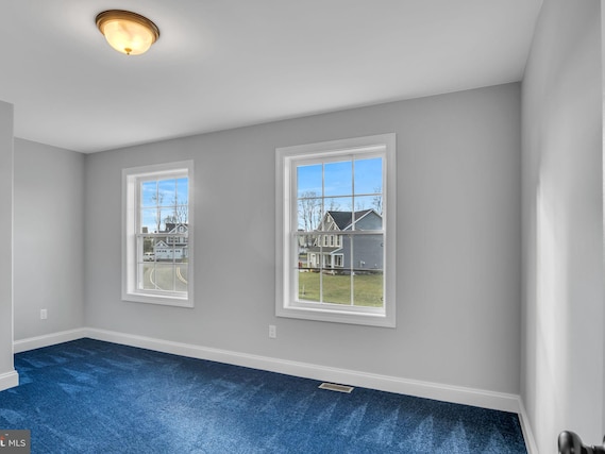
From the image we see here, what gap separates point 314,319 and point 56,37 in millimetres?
2946

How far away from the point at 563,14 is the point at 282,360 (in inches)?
133

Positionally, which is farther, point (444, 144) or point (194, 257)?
point (194, 257)

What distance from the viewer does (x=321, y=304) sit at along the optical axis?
376cm

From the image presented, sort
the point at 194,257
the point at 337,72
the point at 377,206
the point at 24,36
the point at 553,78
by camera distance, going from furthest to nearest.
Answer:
the point at 194,257
the point at 377,206
the point at 337,72
the point at 24,36
the point at 553,78

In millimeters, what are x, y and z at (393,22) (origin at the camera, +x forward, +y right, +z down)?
(2202, 530, -1185)

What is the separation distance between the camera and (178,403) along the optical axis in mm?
3060

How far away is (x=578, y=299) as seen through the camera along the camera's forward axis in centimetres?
134

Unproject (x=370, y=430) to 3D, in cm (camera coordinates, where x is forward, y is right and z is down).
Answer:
(266, 48, 142)

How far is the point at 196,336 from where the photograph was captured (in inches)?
169

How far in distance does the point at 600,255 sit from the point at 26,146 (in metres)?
5.60

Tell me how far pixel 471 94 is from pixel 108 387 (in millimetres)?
4019

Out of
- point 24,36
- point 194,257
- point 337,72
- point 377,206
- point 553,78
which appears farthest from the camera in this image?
point 194,257

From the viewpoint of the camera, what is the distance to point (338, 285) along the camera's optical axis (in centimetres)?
371

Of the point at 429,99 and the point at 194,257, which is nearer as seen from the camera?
the point at 429,99

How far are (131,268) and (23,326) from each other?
1.38m

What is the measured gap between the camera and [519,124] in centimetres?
295

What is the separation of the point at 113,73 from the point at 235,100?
984mm

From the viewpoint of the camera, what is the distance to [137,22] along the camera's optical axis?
82.2 inches

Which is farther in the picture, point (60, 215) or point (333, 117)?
point (60, 215)

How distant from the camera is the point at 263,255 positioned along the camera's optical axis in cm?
394

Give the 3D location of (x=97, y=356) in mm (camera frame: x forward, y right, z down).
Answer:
(4256, -2333, 1474)

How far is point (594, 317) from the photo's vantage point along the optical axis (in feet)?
3.81
